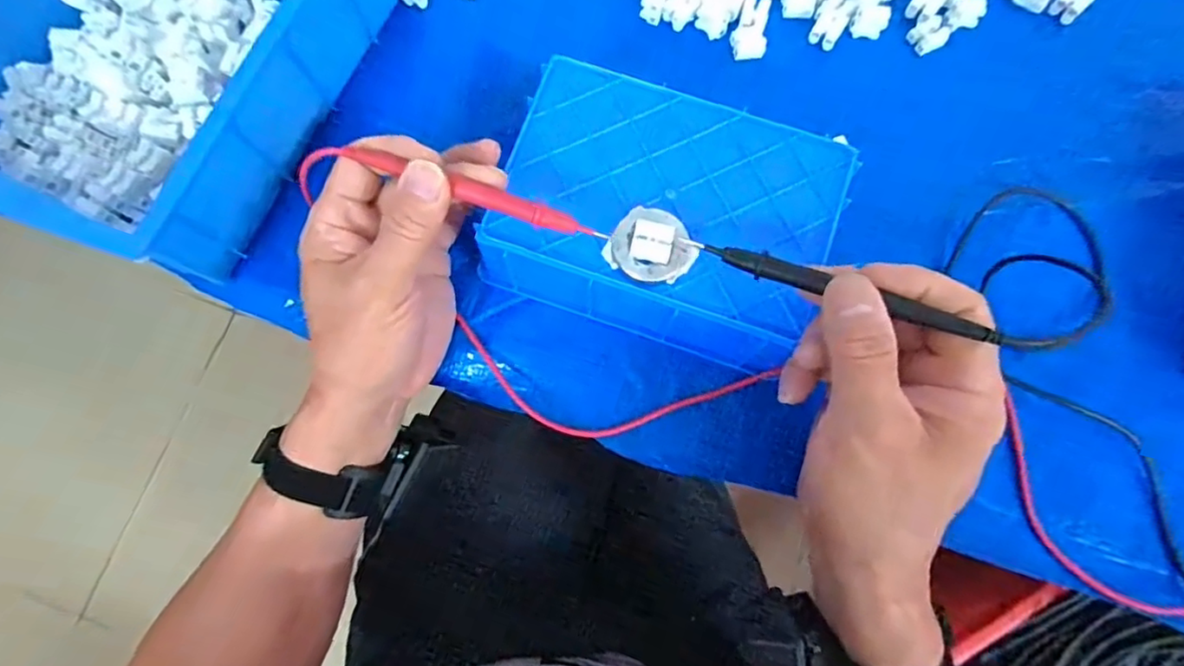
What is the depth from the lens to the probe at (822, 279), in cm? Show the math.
Edges: (700, 248), (1002, 337)
Real span across the view ≈ 14.8 cm
Apparent span = √((1002 - 700)² + (337 - 248)²) = 315 px
Focal length ≈ 590 px
Depth = focal length · real span / apparent span = 590 · 14.8 / 315 = 27.7 cm
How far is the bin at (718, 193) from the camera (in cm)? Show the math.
Edges: (507, 159), (824, 259)
Real span across the view ≈ 19.4 cm
Apparent span = √((824 - 507)² + (259 - 159)²) = 332 px
Depth = focal length · real span / apparent span = 590 · 19.4 / 332 = 34.5 cm
